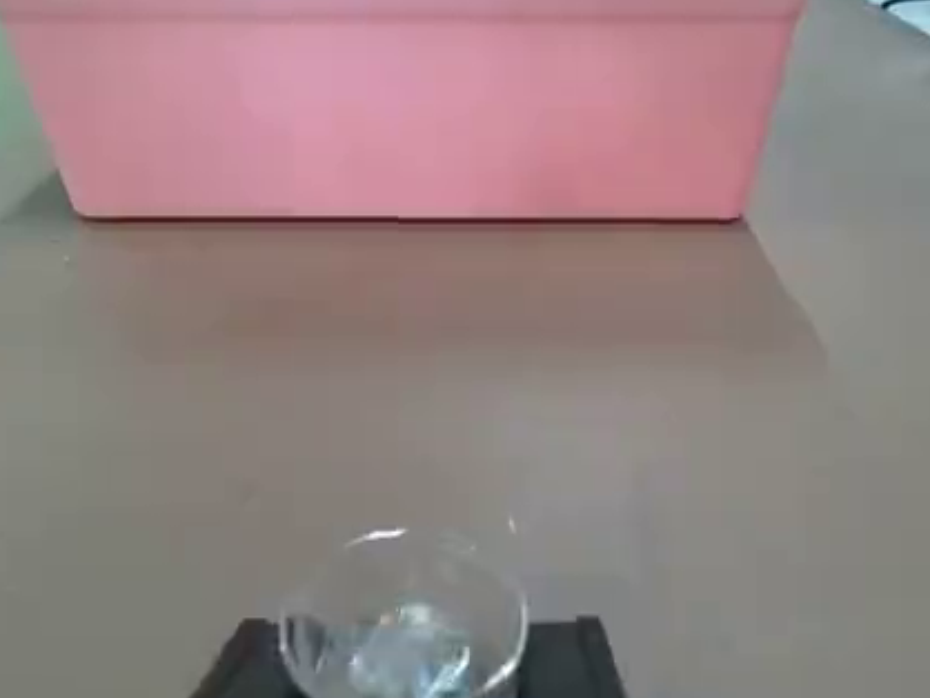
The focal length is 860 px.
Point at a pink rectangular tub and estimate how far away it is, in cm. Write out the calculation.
Position in the image: (403, 92)
Edge pixels: (18, 62), (783, 65)
Apparent span = √((783 − 18)² + (65 − 62)²) = 765 px
Actual span ≈ 30.1 cm
Depth = focal length × actual span / apparent span = 860 × 30.1 / 765 = 33.8 cm
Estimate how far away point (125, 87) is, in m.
0.342
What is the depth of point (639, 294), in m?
0.329
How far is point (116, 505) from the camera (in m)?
0.229
